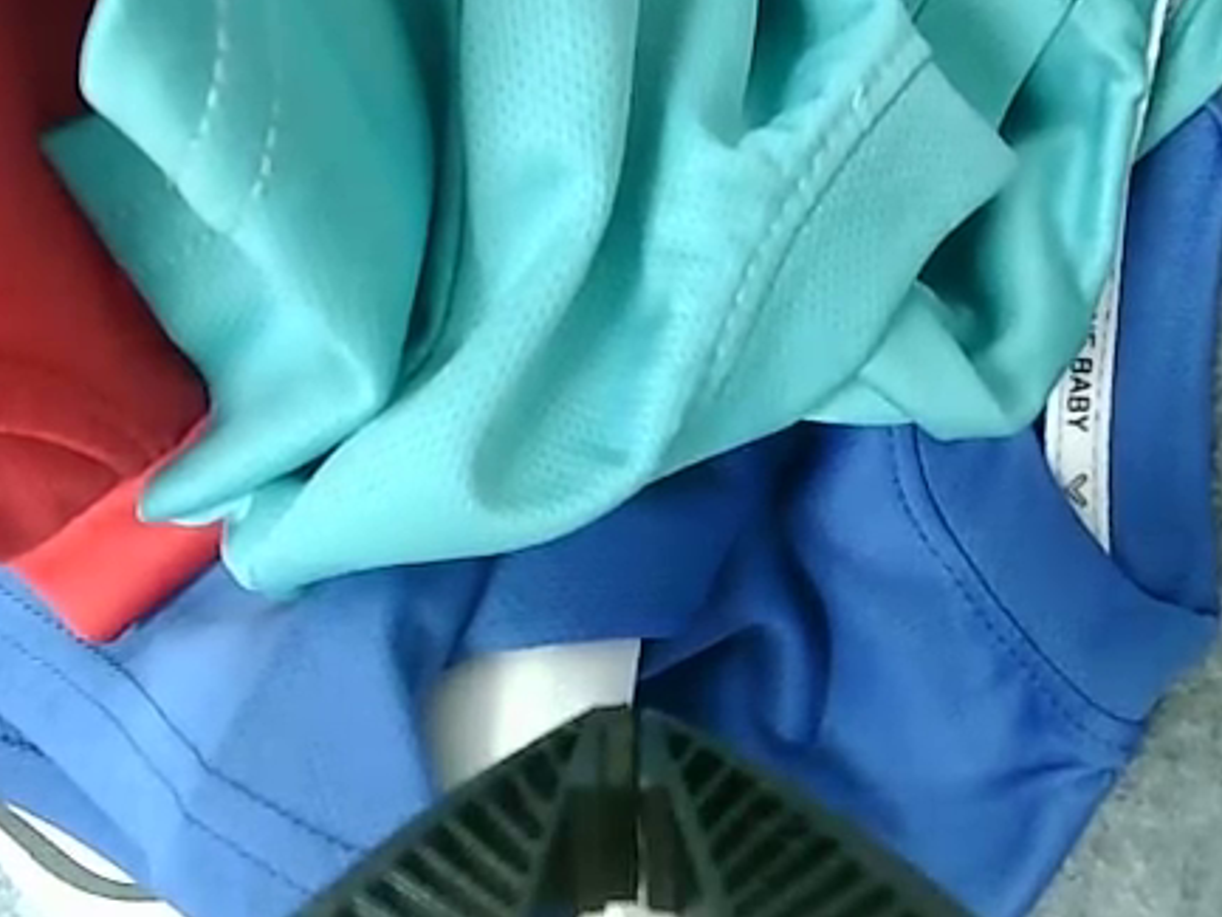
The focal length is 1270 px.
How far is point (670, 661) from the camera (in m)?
0.214
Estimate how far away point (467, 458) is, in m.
0.142
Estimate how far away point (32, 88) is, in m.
0.133
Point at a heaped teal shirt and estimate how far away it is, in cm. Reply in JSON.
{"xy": [529, 176], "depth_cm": 13.9}
